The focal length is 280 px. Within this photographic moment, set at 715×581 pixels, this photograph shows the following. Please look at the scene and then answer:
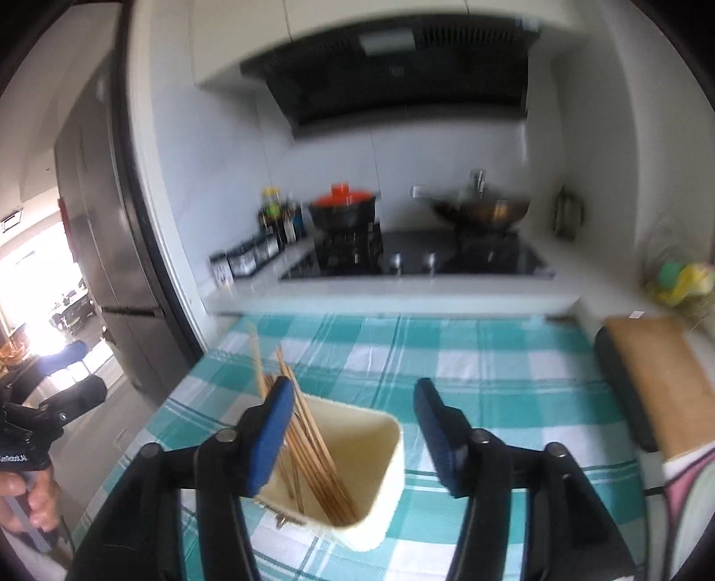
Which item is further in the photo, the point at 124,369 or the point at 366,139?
the point at 124,369

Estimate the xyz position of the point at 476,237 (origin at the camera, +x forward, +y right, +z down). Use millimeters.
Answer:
(694, 345, -198)

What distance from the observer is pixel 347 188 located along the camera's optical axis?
0.804 meters

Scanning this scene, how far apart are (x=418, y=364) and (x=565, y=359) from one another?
0.293m

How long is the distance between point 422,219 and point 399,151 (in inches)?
11.30

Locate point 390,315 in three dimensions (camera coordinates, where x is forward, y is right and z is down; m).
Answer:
(0.615, 0.086, 0.015)

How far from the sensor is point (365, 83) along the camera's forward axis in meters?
0.679

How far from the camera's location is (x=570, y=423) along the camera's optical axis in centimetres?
28.6

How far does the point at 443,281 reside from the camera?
2.020 feet

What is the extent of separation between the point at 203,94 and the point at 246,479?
1.090 metres

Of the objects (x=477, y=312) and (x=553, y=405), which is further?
(x=477, y=312)

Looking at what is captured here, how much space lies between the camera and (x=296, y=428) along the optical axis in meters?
0.275

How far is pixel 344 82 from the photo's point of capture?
0.682 m

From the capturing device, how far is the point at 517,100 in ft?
1.970

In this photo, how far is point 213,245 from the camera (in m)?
0.811

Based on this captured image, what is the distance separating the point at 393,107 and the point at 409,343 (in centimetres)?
79.0
